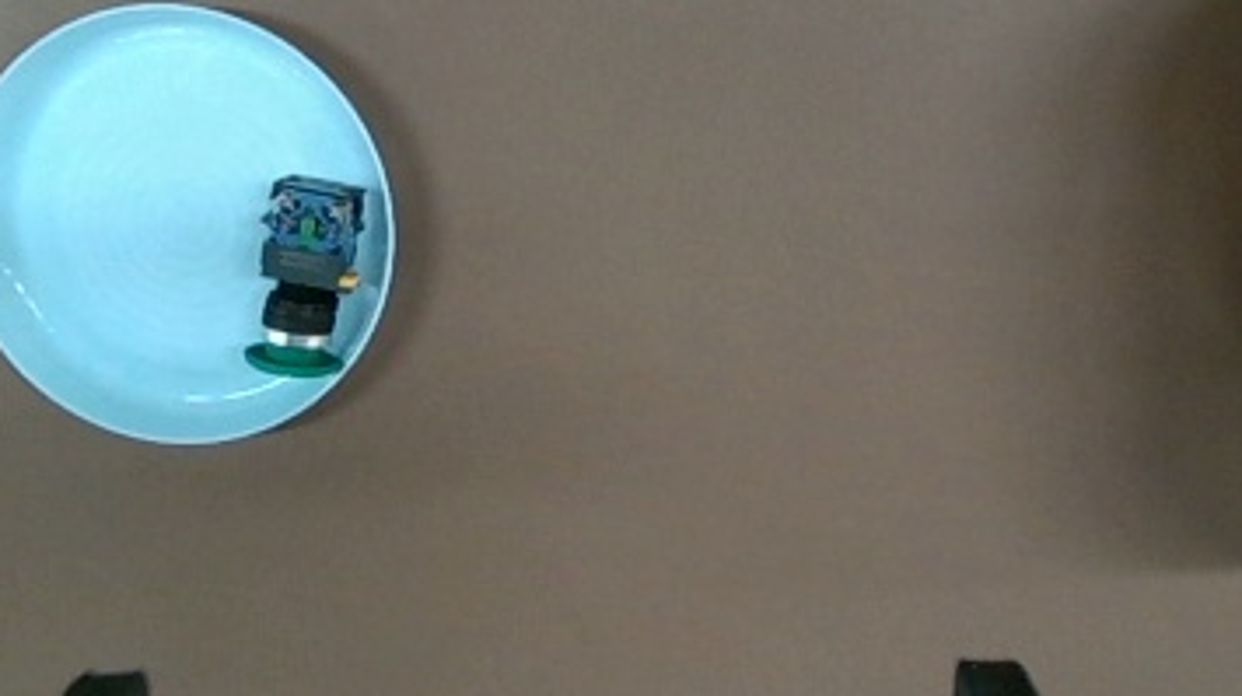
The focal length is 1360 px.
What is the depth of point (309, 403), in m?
0.563
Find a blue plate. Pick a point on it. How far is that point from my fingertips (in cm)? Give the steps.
Where the fingertips would meet: pixel (562, 692), depth ≈ 16.4 cm
Blue plate: pixel (127, 148), depth ≈ 57.4 cm
Ahead = object depth − fingertip depth = 57.4 − 16.4 = 41.0 cm
Right of the fingertips ≈ -21.0 cm
Down from the fingertips ≈ -7.5 cm
Total distance = √(ahead² + right² + down²) = √(41.0² + (-21.0)² + (-7.5)²) = 46.7 cm
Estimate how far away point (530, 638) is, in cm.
60.1
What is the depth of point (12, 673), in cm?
61.7
